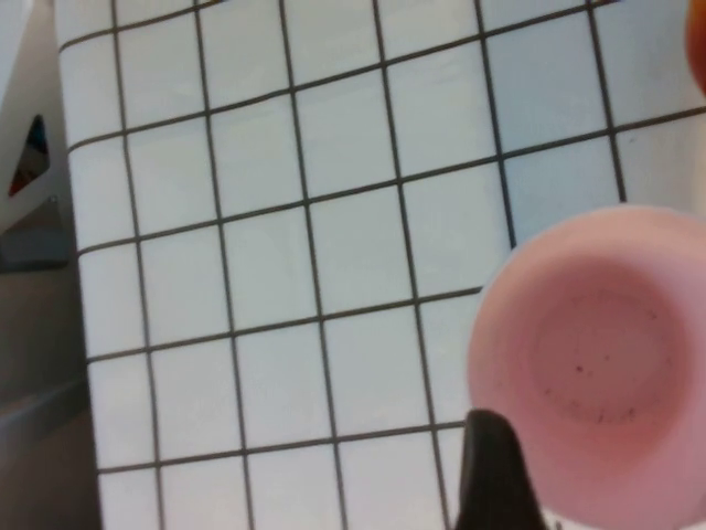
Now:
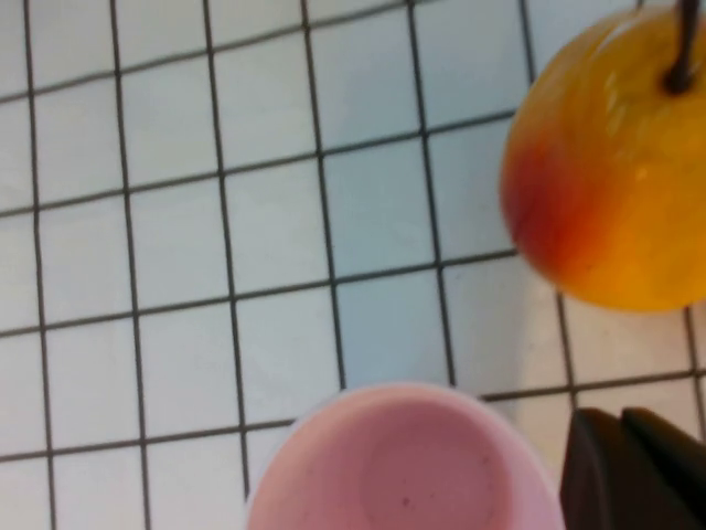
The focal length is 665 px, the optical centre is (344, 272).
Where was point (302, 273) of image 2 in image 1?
[468, 151]
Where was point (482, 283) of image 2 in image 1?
[655, 146]
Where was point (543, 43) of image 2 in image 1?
out of view
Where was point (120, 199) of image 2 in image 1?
[287, 98]
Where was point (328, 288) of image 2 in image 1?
[495, 164]
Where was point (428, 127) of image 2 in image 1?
[593, 1]
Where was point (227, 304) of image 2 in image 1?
[394, 187]
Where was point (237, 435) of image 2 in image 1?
[411, 307]
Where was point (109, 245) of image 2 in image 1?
[279, 141]
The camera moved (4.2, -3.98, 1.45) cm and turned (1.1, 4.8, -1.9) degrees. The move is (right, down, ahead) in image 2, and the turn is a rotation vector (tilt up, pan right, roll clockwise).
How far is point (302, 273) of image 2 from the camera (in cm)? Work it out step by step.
In image 1: (468, 151)
Lens distortion: small
Without the rotation = (468, 151) rotated by (-1.1, -4.8, 1.9) degrees = (414, 169)
Disparity in x = 414 - 302 = 112 px
Pixels from centre = 414 - 344 = 70 px
Depth = (focal length * move right - pixels from centre * move ahead) / disparity = (665 * 4.2 - 70 * 1.45) / 112 = (2793 - 101.5) / 112 = 2691.5 / 112 = 24.0 cm
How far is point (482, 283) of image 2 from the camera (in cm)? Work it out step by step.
In image 1: (655, 146)
Lens distortion: small
Without the rotation = (655, 146) rotated by (-1.1, -4.8, 1.9) degrees = (592, 172)
Disparity in y = 172 - 283 = -111 px
Pixels from centre = 172 - 272 = -100 px
Depth = (focal length * move down - pixels from centre * move ahead) / disparity = (665 * (-3.98) - (-100) * 1.45) / (-111) = (-2646.7 - (-145)) / (-111) = -2501.7 / (-111) = 22.5 cm
